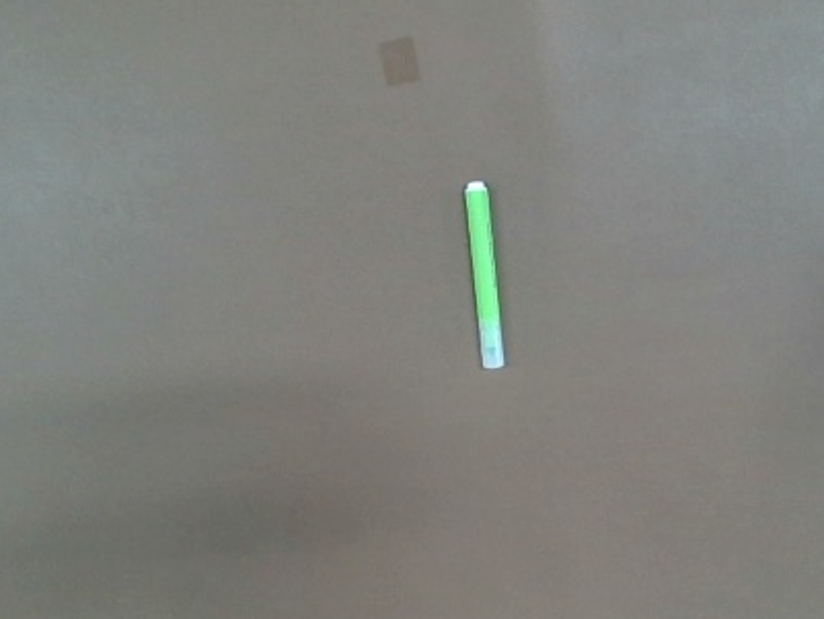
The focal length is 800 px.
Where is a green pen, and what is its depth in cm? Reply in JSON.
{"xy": [485, 278], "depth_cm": 56.9}
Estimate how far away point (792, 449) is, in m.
0.59
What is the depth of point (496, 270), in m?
0.57
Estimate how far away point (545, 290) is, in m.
0.57
